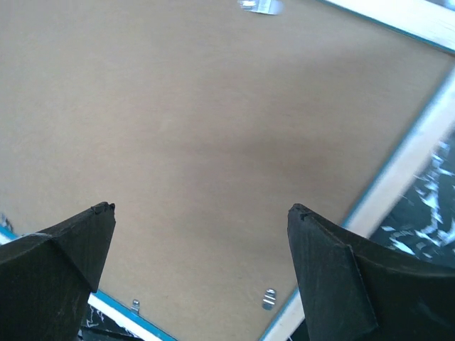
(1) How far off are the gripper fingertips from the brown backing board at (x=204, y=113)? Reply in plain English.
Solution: I estimate 89 mm.
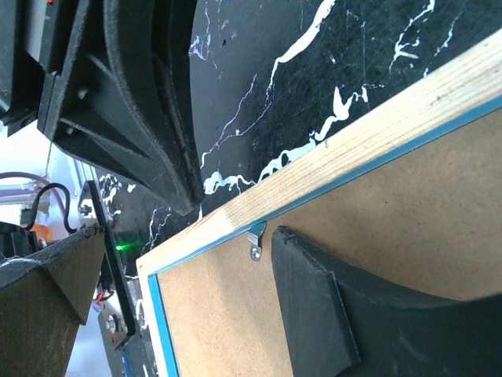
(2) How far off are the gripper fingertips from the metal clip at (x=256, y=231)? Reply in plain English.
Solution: I estimate 35 mm.
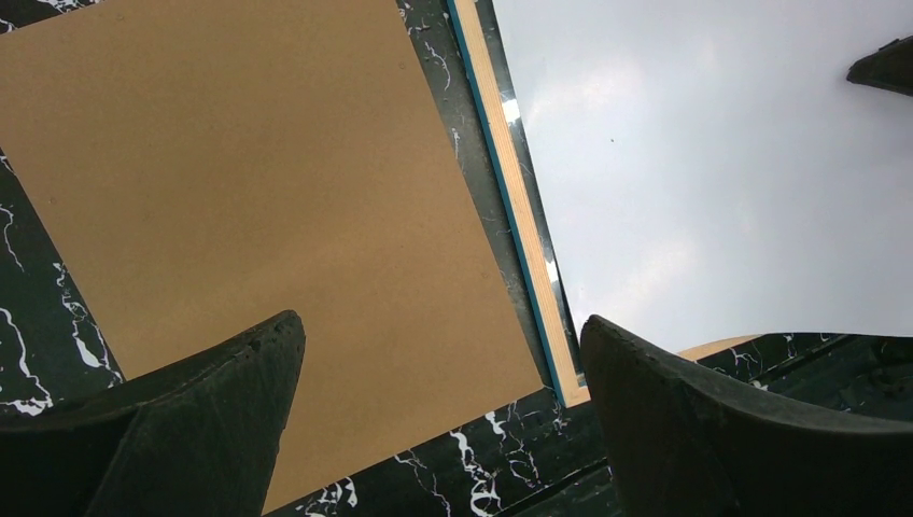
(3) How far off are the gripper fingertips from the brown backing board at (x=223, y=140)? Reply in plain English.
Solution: I estimate 283 mm.
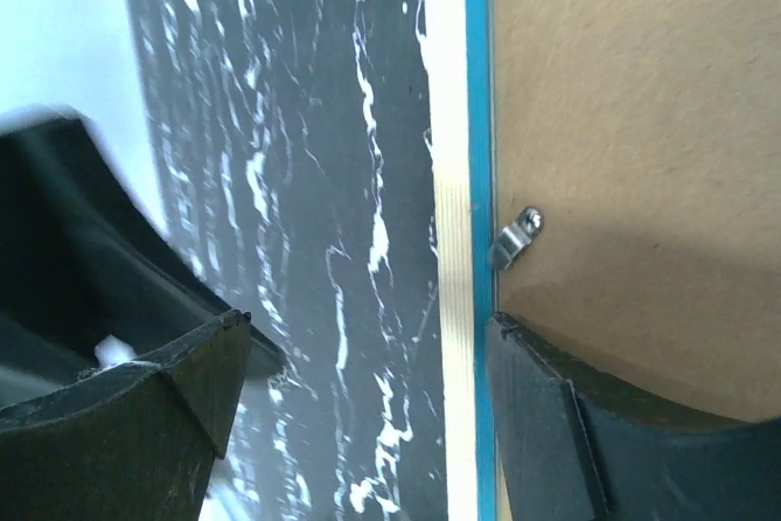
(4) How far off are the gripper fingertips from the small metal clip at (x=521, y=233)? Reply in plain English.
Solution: I estimate 52 mm.
